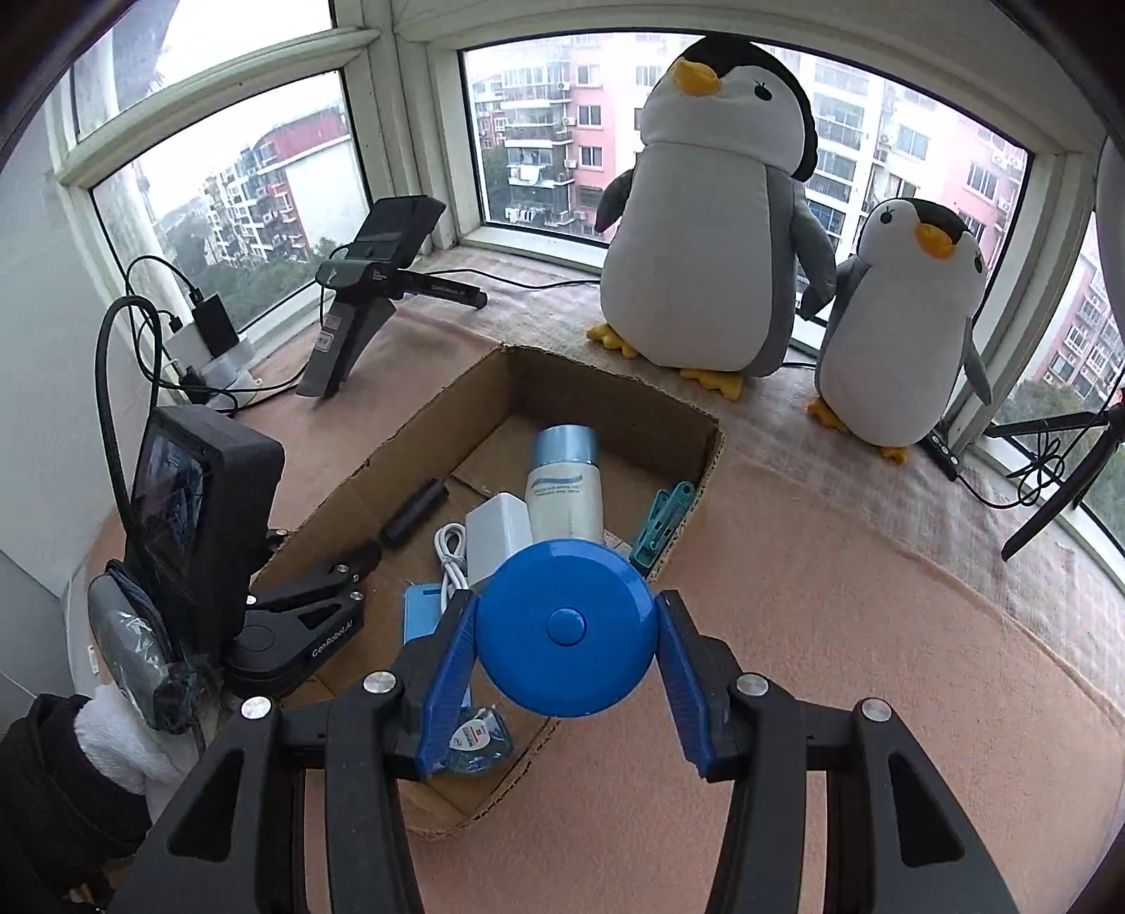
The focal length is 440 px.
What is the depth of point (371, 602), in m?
0.248
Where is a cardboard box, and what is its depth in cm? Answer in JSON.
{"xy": [474, 433], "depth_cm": 30.9}
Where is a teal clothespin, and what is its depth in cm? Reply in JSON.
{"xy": [669, 505], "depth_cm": 24.7}
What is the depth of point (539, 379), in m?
0.305
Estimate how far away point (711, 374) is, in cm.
35.5
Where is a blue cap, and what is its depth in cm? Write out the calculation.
Location: (560, 442)
Edges: (533, 448), (597, 443)
Size in the image = sqrt((597 - 533)**2 + (448 - 443)**2) = 64 px
True size ~ 4.0 cm
Depth = focal length * true size / size in the image = 440 * 4.0 / 64 = 27.5 cm
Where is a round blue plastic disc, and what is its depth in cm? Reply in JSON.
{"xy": [564, 616], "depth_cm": 10.8}
